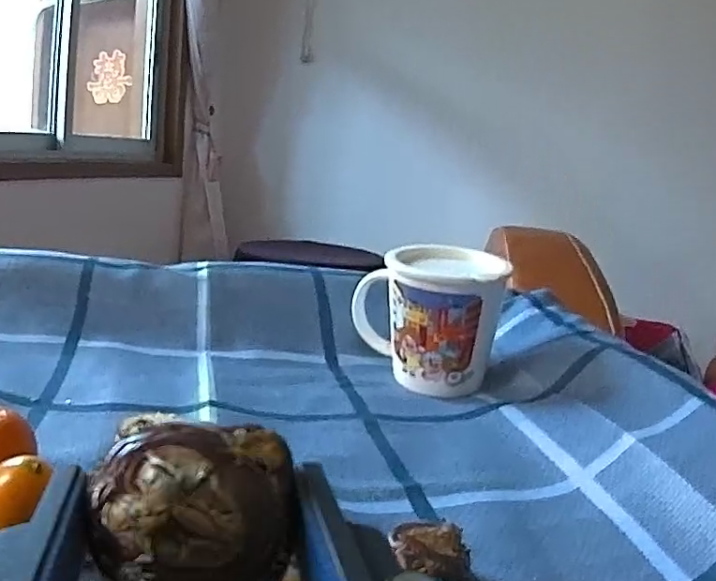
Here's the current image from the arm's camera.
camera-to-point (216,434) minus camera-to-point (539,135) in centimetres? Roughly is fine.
Approximately -229 centimeters

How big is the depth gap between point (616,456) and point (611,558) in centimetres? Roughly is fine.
Approximately 7 centimeters

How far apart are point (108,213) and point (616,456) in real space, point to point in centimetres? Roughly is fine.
Approximately 209 centimeters

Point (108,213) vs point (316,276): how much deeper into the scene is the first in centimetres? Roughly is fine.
Approximately 151 centimeters

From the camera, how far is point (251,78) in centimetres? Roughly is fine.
Approximately 268 centimeters

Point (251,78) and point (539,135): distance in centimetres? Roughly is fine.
Approximately 139 centimeters

